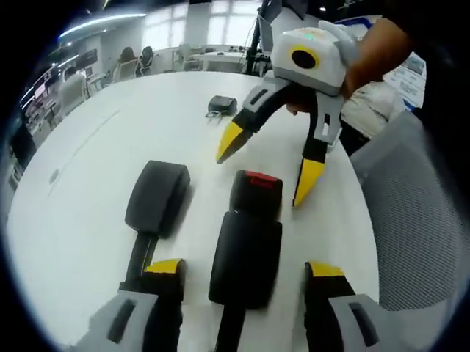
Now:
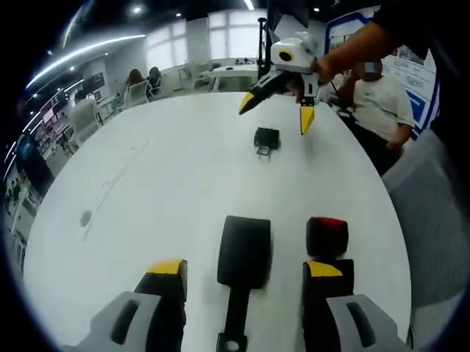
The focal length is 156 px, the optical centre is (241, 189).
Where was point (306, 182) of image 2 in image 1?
[251, 146]
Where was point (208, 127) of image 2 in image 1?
[174, 98]
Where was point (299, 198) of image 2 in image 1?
[238, 158]
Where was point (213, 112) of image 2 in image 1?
[184, 87]
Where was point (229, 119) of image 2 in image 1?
[196, 93]
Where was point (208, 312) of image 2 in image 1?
[121, 253]
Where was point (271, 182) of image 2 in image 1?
[212, 143]
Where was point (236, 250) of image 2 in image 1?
[150, 189]
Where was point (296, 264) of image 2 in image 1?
[215, 219]
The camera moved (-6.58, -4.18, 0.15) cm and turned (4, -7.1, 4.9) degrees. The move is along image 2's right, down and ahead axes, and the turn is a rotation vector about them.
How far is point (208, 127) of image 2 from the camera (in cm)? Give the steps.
Match in image 1: (174, 98)
Lens distortion: too large to triangulate
Depth ≈ 36.0 cm
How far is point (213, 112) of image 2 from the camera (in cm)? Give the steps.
Match in image 1: (184, 87)
Lens distortion: too large to triangulate
Depth ≈ 42.7 cm
